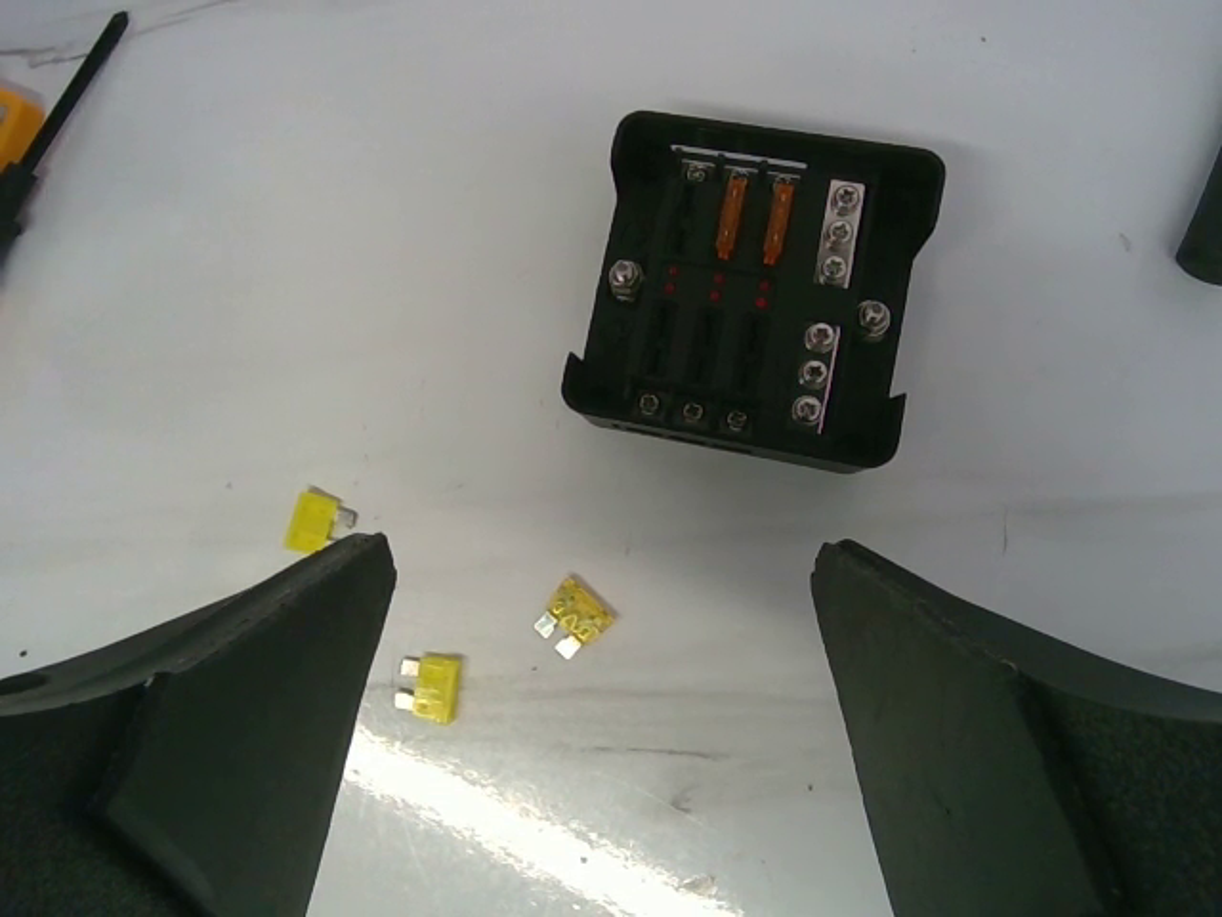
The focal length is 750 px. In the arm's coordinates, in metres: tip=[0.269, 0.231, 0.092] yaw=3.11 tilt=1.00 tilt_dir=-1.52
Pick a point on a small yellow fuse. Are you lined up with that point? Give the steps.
Small yellow fuse: at (434, 696)
Spot straight below the gripper: (632, 554)
Offset right in the image ≈ -0.061 m
Offset up in the image ≈ -0.043 m
Image right, in the arm's axes = (cos(yaw), sin(yaw)) = (cos(3.11), sin(3.11)) = (-1.000, 0.032)
Image up, in the arm's axes = (-sin(yaw), cos(yaw)) = (-0.032, -1.000)
Move = offset right · image right + offset up · image up = -0.061 · (-1.000, 0.032) + (-0.043) · (-0.032, -1.000) = (0.062, 0.041) m
Goal = tip + move = (0.269, 0.231) + (0.062, 0.041) = (0.331, 0.272) m
Distance to move = √(0.062² + 0.041²) = 0.074 m
Lined up (within 0.02 m)? 0.074 ≥ 0.02, so no
